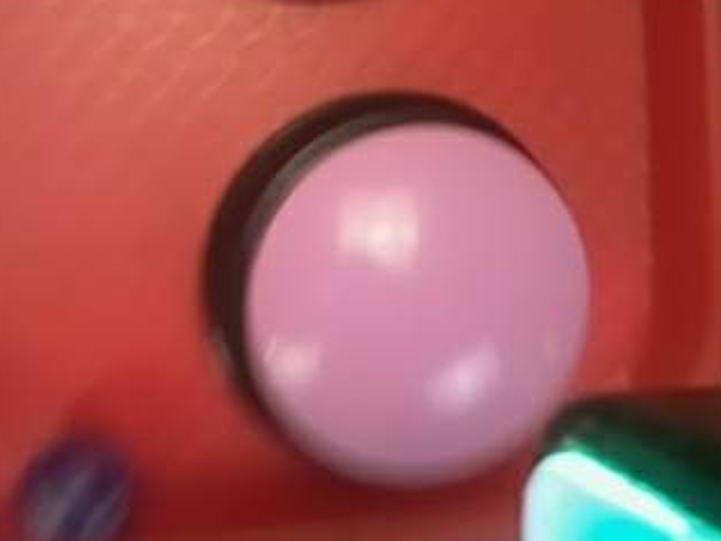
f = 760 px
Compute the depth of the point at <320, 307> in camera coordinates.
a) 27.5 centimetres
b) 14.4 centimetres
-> b) 14.4 centimetres
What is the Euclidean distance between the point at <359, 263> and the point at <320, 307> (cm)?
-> 1.1 centimetres
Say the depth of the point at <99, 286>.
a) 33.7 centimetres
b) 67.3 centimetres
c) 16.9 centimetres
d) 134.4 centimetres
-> c) 16.9 centimetres
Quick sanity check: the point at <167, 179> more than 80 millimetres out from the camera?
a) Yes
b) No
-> a) Yes
